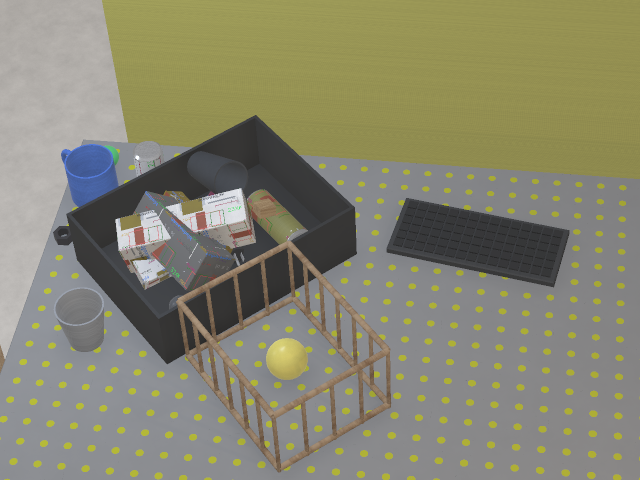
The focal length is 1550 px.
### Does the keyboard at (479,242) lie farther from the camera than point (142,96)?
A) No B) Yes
A) No

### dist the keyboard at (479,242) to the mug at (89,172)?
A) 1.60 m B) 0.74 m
B) 0.74 m

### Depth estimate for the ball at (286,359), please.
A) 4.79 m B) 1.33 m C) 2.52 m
C) 2.52 m

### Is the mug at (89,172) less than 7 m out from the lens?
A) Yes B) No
A) Yes

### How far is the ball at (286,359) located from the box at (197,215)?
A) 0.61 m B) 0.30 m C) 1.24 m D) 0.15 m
B) 0.30 m

